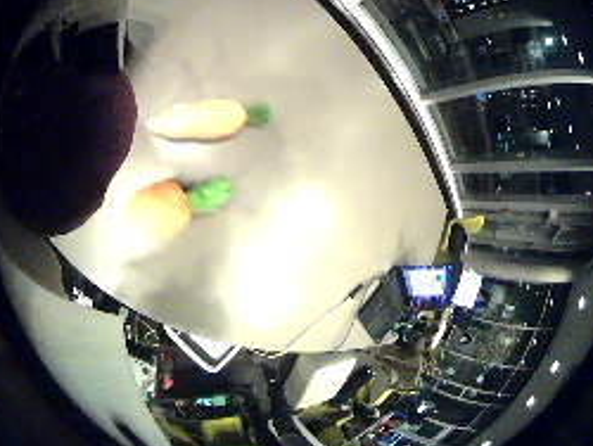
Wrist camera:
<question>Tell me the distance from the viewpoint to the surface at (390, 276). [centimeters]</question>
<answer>About 65.3 centimeters</answer>
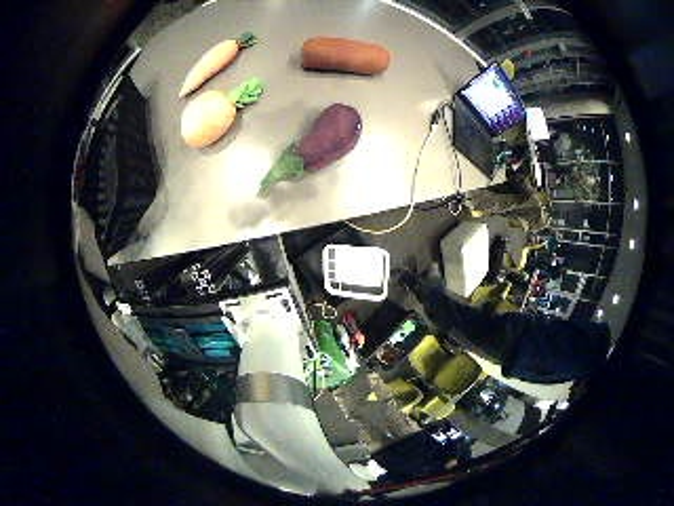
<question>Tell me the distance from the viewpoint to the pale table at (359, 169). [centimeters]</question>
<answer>About 34.4 centimeters</answer>
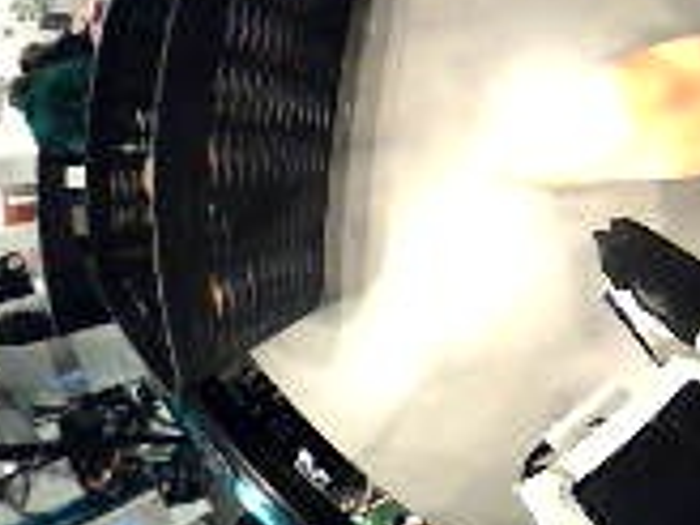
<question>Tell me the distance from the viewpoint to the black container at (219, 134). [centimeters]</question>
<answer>About 17.6 centimeters</answer>
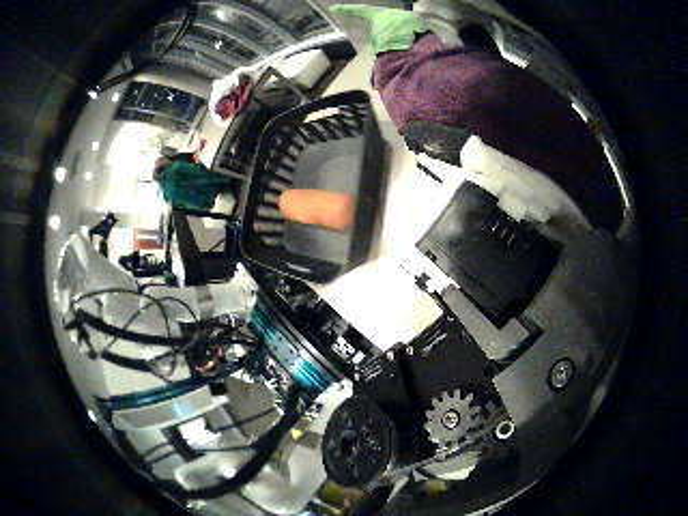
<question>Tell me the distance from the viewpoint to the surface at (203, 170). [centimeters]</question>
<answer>About 132.3 centimeters</answer>
